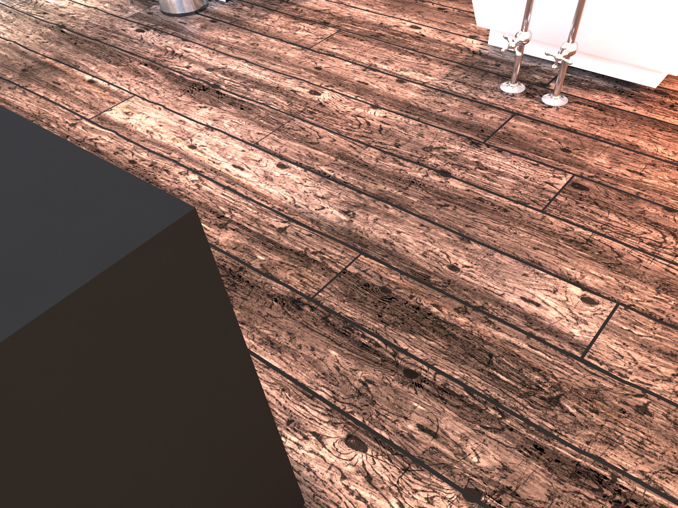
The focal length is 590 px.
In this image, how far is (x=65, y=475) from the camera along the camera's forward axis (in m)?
0.51

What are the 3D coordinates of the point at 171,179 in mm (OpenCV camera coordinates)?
(-519, -304, 1822)

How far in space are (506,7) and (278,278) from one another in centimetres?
133

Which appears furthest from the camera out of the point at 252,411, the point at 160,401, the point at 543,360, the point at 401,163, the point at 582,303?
the point at 401,163

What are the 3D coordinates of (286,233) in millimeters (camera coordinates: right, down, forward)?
(-146, -123, 1625)

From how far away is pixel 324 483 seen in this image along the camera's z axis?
115 centimetres

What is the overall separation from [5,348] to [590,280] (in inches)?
53.4

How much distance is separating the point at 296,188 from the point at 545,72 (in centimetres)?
108

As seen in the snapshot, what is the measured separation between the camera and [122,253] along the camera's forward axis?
0.43m

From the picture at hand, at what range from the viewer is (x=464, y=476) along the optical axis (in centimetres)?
115

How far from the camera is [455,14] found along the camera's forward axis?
2527mm

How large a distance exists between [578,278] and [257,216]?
34.4 inches

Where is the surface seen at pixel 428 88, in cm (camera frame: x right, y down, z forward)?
(32, -68, 212)

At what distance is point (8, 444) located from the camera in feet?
1.43

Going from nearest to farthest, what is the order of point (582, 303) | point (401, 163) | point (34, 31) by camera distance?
1. point (582, 303)
2. point (401, 163)
3. point (34, 31)

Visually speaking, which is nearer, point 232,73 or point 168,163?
point 168,163

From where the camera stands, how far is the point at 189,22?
8.60 ft

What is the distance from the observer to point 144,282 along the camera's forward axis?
458 mm

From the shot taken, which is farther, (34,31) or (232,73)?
(34,31)

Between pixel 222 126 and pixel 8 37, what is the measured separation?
52.7 inches

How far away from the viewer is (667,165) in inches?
68.4

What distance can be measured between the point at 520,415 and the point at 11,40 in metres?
2.64

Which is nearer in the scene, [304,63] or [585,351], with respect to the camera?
[585,351]
